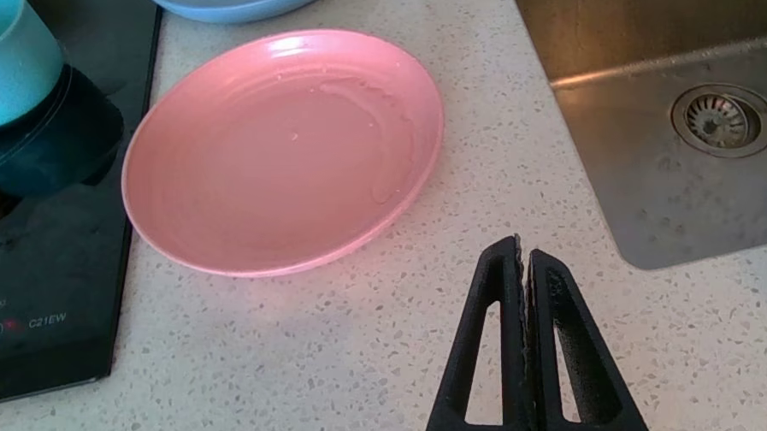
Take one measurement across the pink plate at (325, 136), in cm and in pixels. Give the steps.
True size ~ 19.8 cm
Edge pixels: (130, 220), (437, 89)
Size in pixels = sqrt((437 - 130)**2 + (220 - 89)**2) = 334 px
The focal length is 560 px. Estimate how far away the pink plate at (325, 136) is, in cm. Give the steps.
Depth = focal length * true size / size in pixels = 560 * 19.8 / 334 = 33.2 cm
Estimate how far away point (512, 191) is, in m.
0.34
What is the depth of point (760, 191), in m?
0.57
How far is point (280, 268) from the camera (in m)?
0.29
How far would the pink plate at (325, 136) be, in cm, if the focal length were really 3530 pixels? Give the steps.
Depth = focal length * true size / size in pixels = 3530 * 19.8 / 334 = 209.3 cm
